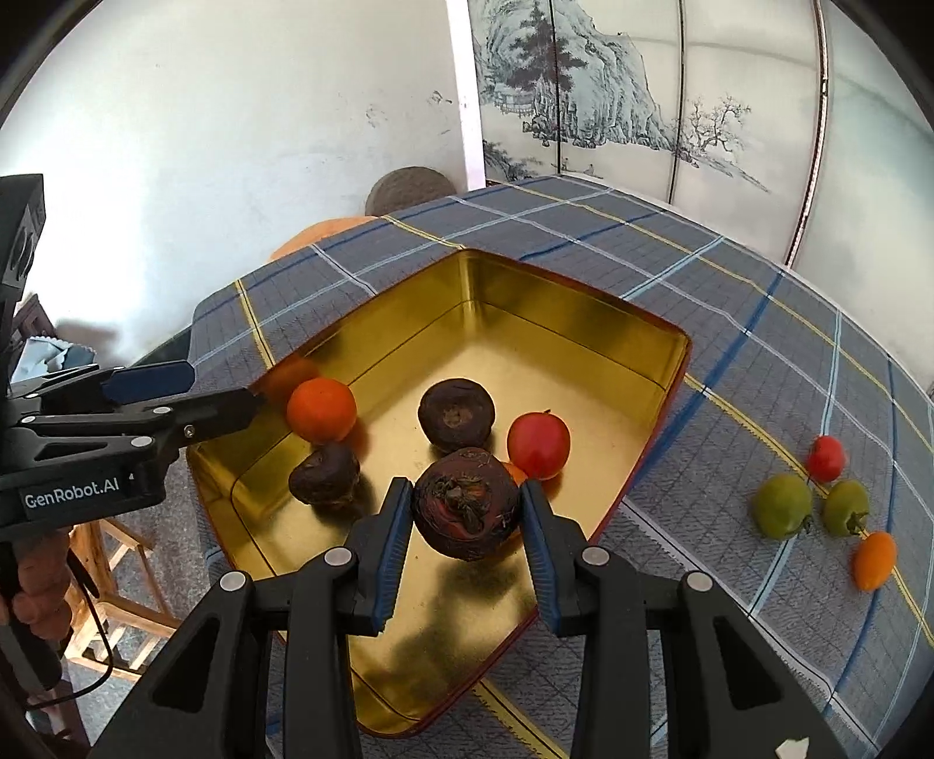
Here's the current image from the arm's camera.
Operator: Which half of the photo should I crop off to remove the orange fruit at (322, 407), left or right? Format: JSON
Robot: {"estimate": "left"}
Operator: If a vertical line swept across the image from right to left, which would it hit last: the orange fruit at (322, 407) or the brown fruit at (465, 512)? Format: JSON
Robot: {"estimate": "the orange fruit"}
